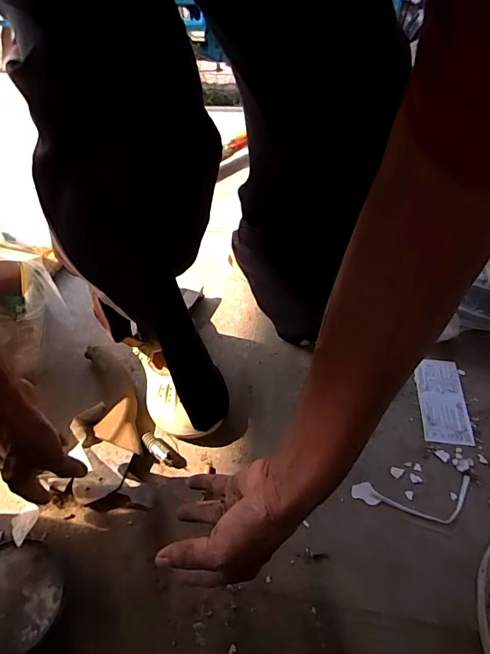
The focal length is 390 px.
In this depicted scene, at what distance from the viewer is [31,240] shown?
0.66 meters

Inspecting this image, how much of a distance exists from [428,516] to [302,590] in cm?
16.3

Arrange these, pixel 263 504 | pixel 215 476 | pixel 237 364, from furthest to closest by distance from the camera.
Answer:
1. pixel 237 364
2. pixel 215 476
3. pixel 263 504

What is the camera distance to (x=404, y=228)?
21.5cm

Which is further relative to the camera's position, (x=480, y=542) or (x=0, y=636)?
(x=480, y=542)

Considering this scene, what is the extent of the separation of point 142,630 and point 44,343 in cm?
40.3

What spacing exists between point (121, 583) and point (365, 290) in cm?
40.4

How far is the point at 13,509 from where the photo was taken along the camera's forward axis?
1.548 feet

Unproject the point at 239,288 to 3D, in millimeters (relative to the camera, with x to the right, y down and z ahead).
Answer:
(-9, -68, 694)

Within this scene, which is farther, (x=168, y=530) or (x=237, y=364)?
(x=237, y=364)

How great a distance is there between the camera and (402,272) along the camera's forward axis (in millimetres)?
217

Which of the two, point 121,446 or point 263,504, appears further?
point 121,446

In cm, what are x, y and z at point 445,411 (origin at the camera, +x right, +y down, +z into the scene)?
(26.8, 11.3, 52.5)

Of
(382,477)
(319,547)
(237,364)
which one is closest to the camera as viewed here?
(319,547)

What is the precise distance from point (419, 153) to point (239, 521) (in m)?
0.26

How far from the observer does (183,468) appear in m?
0.49

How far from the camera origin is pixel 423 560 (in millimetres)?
421

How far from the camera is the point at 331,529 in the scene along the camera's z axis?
439mm

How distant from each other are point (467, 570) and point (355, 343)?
34.8cm

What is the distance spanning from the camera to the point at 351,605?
1.302 feet

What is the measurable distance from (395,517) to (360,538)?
5.0 cm

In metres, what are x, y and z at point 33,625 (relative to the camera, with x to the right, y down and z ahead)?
(-0.201, 0.284, 0.373)

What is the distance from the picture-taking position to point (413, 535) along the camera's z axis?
439mm
